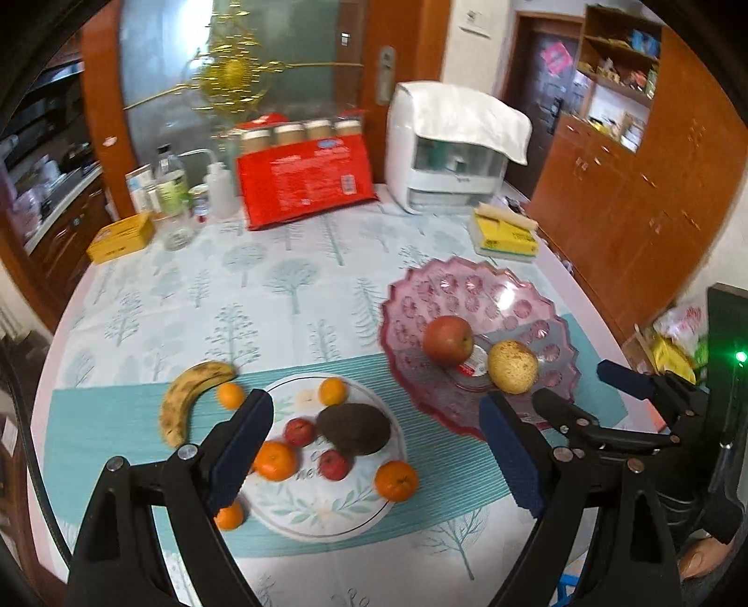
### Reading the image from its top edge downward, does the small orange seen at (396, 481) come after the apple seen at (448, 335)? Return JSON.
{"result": "yes"}

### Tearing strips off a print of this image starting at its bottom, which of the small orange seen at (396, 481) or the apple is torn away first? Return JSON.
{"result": "the small orange"}

